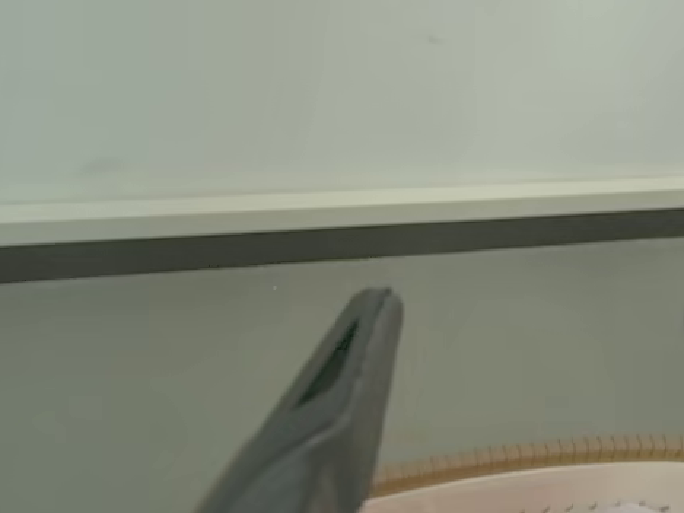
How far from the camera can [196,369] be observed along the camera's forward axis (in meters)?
0.52

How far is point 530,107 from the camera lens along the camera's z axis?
0.47m

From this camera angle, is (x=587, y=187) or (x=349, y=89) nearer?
(x=349, y=89)

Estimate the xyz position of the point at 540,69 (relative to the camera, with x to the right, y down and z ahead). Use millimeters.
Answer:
(128, -124, 452)

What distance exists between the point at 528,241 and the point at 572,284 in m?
0.05

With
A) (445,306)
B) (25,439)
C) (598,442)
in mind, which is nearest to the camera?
(598,442)

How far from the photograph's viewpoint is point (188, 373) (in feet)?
1.69

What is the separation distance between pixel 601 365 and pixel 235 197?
0.29 m

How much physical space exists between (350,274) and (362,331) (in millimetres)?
464

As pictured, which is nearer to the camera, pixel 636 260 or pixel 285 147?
pixel 285 147

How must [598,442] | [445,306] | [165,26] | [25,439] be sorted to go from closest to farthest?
[598,442] < [165,26] < [25,439] < [445,306]

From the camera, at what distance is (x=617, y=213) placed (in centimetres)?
55.9

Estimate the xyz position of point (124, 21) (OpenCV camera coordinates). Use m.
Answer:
(-0.112, -0.126, 0.414)

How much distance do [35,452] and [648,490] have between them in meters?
0.36

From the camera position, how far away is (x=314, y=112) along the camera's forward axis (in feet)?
1.54

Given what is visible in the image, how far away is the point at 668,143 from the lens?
51.0 centimetres

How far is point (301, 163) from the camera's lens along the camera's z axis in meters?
0.50

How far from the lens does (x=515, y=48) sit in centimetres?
43.9

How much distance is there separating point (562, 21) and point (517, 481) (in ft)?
0.91

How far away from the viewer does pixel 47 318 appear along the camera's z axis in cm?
54.4

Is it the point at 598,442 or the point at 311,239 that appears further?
the point at 311,239

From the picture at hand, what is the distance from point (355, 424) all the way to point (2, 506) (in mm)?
440

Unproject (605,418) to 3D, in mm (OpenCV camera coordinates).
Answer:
(186, 118, 483)
